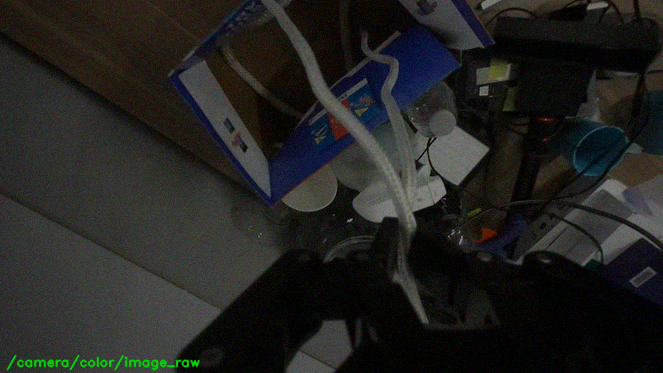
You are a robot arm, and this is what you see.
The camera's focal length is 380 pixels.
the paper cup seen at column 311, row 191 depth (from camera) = 54.6 centimeters
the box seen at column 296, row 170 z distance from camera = 41.1 centimeters
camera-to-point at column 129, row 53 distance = 55.8 centimeters
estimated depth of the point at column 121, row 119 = 61.0 centimeters
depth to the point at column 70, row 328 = 33.8 centimeters
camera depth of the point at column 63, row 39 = 54.5 centimeters
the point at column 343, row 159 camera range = 48.3 centimeters
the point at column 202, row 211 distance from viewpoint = 58.7 centimeters
